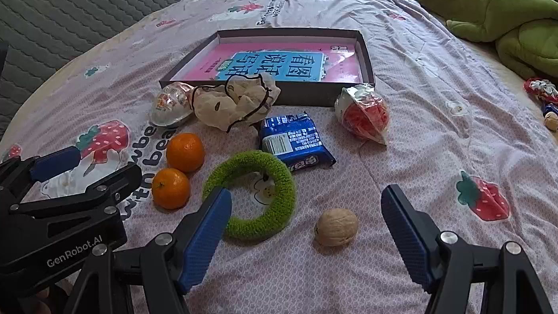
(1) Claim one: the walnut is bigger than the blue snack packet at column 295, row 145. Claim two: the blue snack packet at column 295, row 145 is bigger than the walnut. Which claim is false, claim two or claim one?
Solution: claim one
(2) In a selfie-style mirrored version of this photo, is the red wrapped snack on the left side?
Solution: yes
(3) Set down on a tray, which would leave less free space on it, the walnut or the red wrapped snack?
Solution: the red wrapped snack
